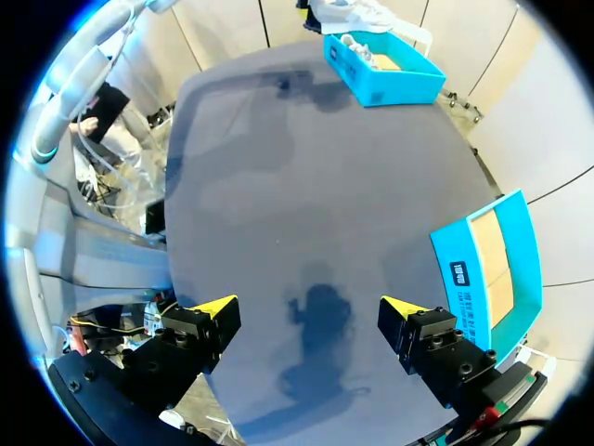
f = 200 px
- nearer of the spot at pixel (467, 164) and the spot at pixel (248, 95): spot at pixel (467, 164)
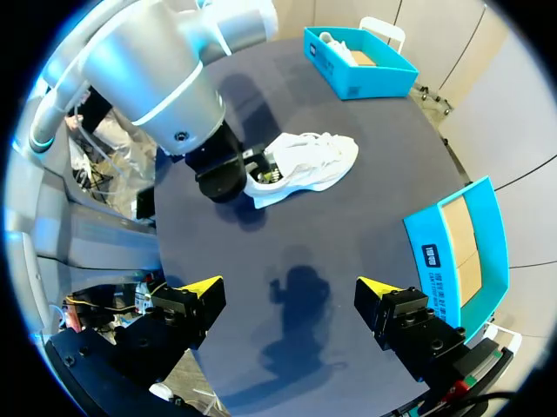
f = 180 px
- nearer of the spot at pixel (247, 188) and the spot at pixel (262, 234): spot at pixel (247, 188)
